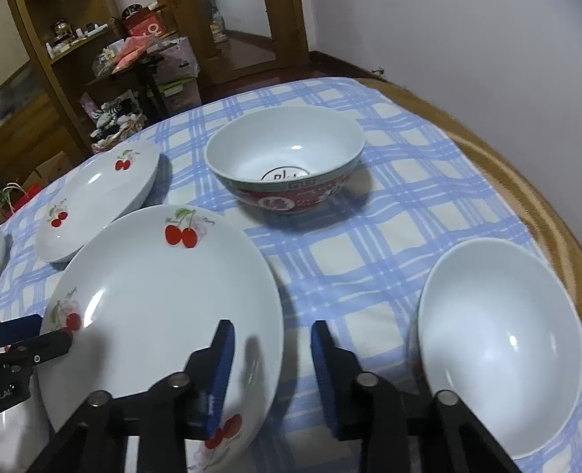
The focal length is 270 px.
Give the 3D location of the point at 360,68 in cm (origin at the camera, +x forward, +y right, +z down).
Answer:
(138.0, 42.7, -100.6)

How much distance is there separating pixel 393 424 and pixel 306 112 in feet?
0.743

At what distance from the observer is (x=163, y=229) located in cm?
18.3

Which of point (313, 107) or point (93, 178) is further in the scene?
point (93, 178)

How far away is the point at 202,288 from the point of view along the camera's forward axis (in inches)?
6.65

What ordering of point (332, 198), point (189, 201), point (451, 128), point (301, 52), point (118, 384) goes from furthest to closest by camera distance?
1. point (301, 52)
2. point (451, 128)
3. point (189, 201)
4. point (332, 198)
5. point (118, 384)

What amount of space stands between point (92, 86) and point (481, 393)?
1.707 metres

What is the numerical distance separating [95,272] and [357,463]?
0.221m

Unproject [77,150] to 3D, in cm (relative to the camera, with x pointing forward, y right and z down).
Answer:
(103.9, -107.7, -47.6)

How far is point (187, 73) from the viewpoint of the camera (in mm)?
1202

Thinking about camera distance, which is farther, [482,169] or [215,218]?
[482,169]

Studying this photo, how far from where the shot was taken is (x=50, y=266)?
0.208m

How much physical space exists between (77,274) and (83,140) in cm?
129.2

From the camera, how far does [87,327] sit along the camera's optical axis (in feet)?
0.515

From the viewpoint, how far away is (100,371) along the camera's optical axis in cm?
13.9

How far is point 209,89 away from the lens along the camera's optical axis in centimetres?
165.1

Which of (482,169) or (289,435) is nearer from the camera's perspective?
(289,435)

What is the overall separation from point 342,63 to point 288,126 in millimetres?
1677

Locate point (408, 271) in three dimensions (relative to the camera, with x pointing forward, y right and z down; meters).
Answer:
(0.163, 0.075, 0.021)

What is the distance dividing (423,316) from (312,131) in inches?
6.99

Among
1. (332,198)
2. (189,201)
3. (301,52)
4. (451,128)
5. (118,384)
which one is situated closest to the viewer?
(118,384)

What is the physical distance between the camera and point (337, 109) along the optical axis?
304 mm

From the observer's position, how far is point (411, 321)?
144 mm
